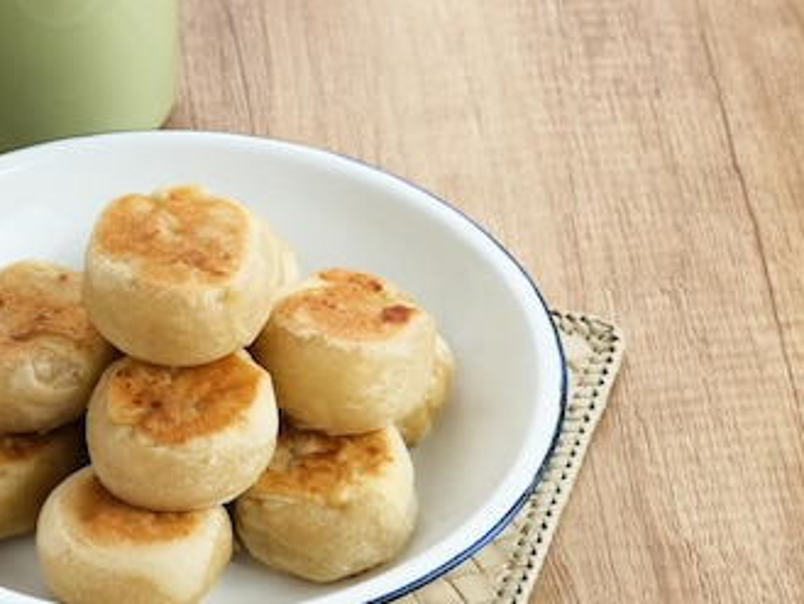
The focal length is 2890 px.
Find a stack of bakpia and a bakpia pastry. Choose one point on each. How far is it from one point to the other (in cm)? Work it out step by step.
Stack of bakpia: pixel (174, 409), depth ≈ 68.9 cm
Bakpia pastry: pixel (182, 275), depth ≈ 69.0 cm
Offset across the image ≈ 3.2 cm
Depth offset = 69.0 − 68.9 = 0.1 cm
Total distance = √(offset across the image² + depth offset²) = √(3.2² + 0.1²) = 3.2 cm
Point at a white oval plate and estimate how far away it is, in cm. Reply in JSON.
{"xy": [54, 226], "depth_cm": 80.6}
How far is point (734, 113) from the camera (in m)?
0.913
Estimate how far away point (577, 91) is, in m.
0.919
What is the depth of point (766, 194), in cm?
87.9
